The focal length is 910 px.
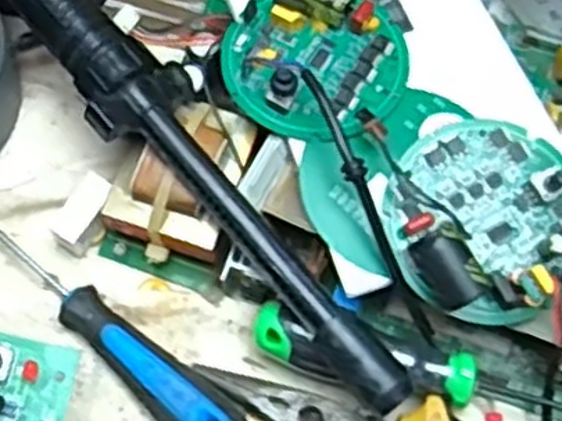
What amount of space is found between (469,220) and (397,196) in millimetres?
27

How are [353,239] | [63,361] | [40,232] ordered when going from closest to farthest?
[63,361]
[353,239]
[40,232]

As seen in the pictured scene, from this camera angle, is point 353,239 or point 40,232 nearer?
point 353,239

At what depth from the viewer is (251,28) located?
0.363m

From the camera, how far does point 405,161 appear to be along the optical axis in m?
0.342

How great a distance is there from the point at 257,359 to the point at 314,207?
6.4 centimetres

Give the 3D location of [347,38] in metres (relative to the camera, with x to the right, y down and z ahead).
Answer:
(0.026, -0.068, 0.364)

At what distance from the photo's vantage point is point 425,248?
1.055 ft

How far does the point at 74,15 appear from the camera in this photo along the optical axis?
1.140 ft

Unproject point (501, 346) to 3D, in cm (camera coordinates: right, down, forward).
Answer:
(8.2, 5.0, 36.4)

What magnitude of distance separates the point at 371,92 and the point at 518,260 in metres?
0.081

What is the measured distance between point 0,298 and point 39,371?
0.075m

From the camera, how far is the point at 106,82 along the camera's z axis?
0.336 metres

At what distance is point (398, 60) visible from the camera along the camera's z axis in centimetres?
36.0

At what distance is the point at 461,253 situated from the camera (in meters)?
0.321

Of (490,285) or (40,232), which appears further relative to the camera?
(40,232)

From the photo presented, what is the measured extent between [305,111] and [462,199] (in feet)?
0.214

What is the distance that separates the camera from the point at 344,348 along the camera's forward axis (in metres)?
0.317

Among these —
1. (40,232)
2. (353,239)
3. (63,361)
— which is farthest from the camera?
(40,232)

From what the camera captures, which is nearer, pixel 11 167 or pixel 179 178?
pixel 179 178

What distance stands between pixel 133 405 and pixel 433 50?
18.2cm

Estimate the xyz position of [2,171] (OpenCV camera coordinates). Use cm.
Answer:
(-12.2, -1.7, 39.1)

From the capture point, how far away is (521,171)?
344mm
